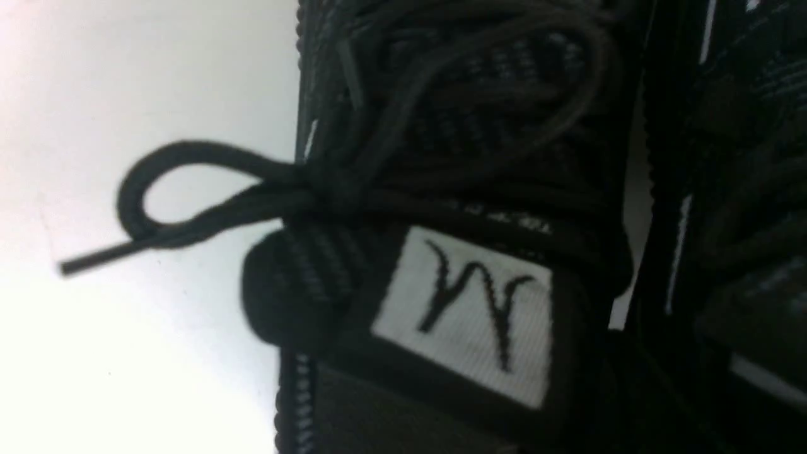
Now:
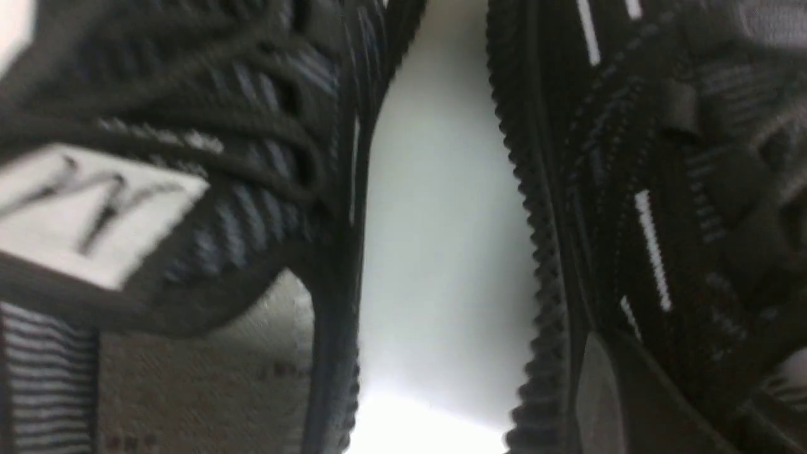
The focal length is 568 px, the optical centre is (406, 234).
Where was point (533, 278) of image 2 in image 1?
hidden
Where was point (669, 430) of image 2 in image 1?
on the gripper
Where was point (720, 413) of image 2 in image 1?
on the gripper
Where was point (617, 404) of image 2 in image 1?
on the gripper
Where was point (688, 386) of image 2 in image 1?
on the gripper
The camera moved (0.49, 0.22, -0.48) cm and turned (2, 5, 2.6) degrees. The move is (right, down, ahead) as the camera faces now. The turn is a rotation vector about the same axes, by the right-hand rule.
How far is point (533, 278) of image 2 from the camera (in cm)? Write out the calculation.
Match in image 1: hidden, so can't triangulate
Depth by eye: about 20.2 cm
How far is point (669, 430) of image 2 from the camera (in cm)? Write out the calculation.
Match in image 1: it moves with the camera, so can't triangulate
Depth by eye: about 8.4 cm
